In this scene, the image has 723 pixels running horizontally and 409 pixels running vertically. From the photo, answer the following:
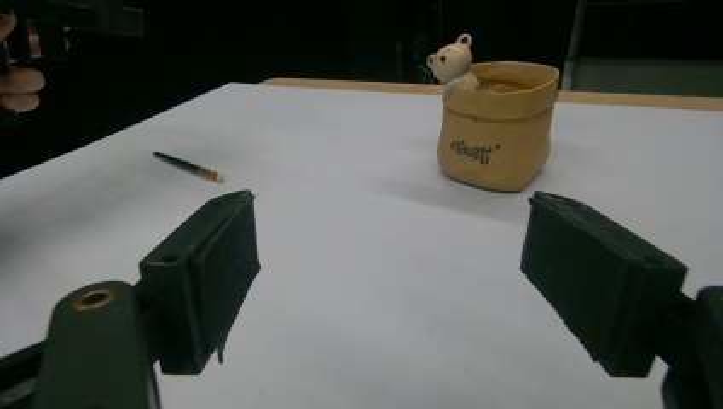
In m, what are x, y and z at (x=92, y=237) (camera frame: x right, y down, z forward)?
(-0.226, 0.028, 0.311)

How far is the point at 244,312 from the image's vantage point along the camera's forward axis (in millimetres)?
218

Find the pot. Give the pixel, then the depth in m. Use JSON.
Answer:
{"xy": [495, 128], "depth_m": 0.249}

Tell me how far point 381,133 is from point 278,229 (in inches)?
6.91

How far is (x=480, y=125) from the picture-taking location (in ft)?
0.83

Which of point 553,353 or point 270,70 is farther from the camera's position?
point 270,70

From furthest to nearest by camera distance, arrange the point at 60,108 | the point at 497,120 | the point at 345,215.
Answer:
the point at 60,108 > the point at 345,215 > the point at 497,120

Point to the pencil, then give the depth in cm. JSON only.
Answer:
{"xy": [188, 166], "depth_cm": 39.4}

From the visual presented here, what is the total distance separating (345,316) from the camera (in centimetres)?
20.5

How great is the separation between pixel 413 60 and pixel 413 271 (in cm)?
189.5

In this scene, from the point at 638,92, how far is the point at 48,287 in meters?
1.79

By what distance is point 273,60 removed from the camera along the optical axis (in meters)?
1.32

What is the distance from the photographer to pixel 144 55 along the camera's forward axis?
101.5 cm

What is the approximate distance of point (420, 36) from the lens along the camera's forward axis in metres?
1.89

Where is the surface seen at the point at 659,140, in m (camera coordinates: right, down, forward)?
(0.249, -0.053, 0.306)

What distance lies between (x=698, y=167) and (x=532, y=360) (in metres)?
0.22

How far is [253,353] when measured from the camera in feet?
0.64

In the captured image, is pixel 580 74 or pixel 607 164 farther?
pixel 580 74

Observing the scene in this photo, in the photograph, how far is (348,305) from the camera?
211mm
